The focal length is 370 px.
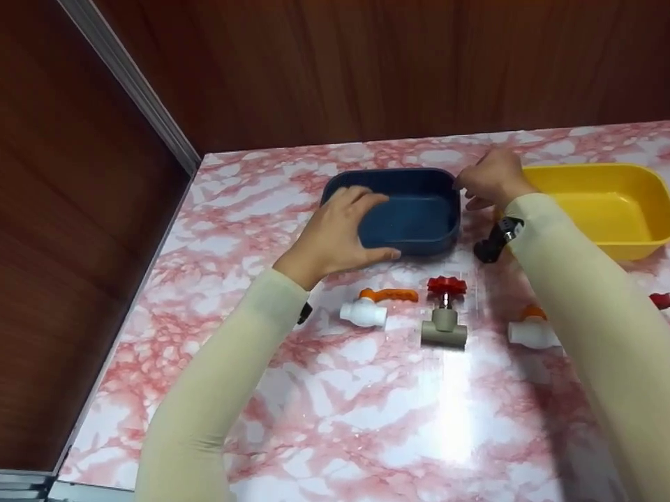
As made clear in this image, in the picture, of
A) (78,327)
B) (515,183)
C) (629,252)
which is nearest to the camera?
(515,183)

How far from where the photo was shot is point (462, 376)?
51.4 centimetres

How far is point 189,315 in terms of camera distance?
0.67 metres

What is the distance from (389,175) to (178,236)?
0.46 meters

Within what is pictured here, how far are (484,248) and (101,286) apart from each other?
2.262ft

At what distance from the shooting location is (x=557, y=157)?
0.69m

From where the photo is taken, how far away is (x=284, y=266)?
459 mm

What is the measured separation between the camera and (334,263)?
1.545 ft

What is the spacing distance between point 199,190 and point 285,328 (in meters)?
0.54

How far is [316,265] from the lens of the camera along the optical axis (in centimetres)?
46.3

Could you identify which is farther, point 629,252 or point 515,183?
point 629,252

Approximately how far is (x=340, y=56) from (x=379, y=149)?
0.20m

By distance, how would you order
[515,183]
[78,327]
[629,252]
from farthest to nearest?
[78,327] → [629,252] → [515,183]

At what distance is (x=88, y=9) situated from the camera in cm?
66.1

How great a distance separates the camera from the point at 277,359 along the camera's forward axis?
1.940ft

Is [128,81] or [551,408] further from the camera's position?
[128,81]

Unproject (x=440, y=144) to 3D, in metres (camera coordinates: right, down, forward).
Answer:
(0.227, -0.227, 0.778)

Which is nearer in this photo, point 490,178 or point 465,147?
point 490,178

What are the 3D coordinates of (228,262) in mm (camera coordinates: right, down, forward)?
(-206, 23, 723)

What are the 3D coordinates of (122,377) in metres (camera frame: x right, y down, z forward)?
(-0.356, 0.212, 0.636)

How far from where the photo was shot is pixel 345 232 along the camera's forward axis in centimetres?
47.2

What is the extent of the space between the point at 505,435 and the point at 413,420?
0.12 meters

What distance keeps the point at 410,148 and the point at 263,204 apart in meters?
0.34
